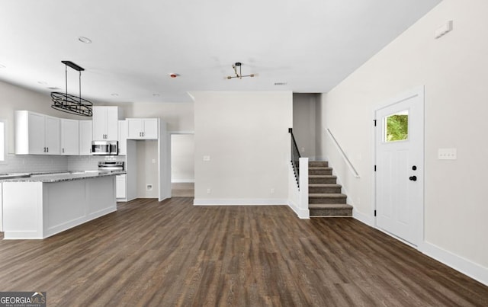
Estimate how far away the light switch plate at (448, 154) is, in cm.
262.2
